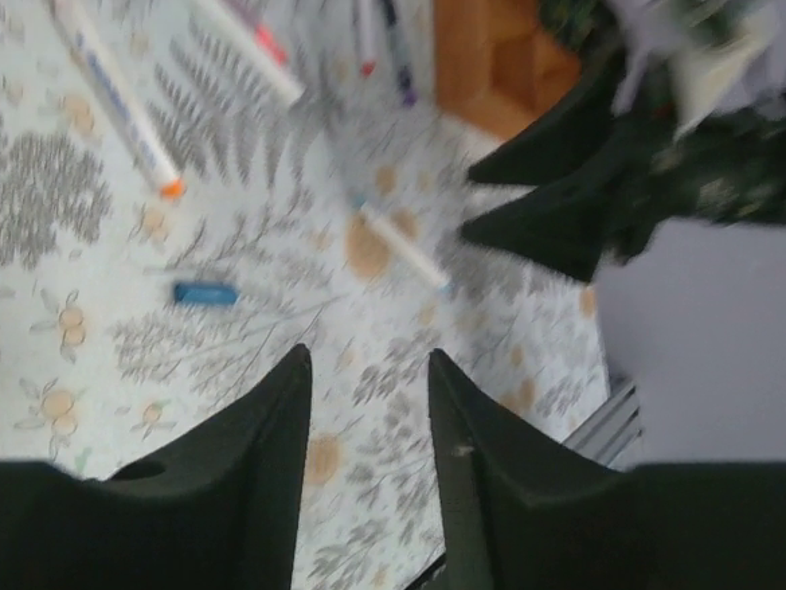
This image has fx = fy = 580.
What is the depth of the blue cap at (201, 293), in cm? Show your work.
Real size ≈ 3.3 cm
Opposite edges: (172, 293), (238, 293)
Size in the image = 238 - 172 = 66 px
Distance from the camera = focal length · real size / size in the image = 580 · 3.3 / 66 = 29.0 cm
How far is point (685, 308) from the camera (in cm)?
69.6
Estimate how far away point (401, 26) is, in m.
0.439
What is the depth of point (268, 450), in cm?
8.8
